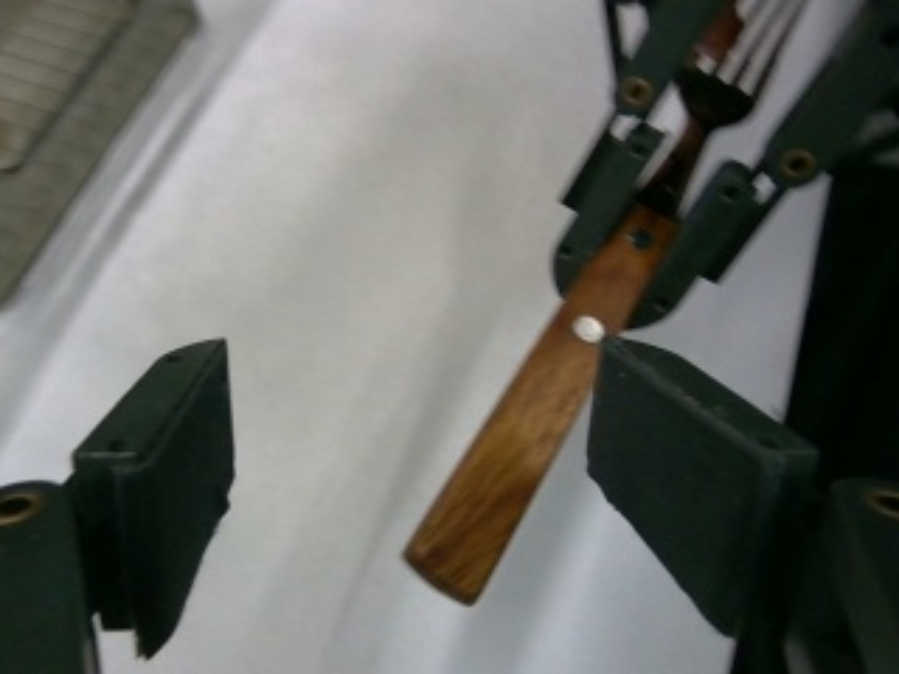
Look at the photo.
In reality, the riveted wooden handle at (470, 523) is 12 millimeters wide.
From the viewpoint of this photo, the riveted wooden handle at (470, 523) is 101 millimeters away.
